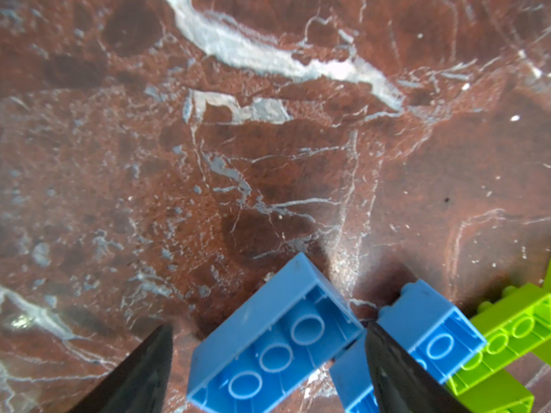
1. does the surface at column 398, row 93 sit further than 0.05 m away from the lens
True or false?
True.
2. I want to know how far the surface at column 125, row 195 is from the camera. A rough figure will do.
0.08 m.
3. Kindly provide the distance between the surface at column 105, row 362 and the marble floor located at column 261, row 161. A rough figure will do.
0.11 m.
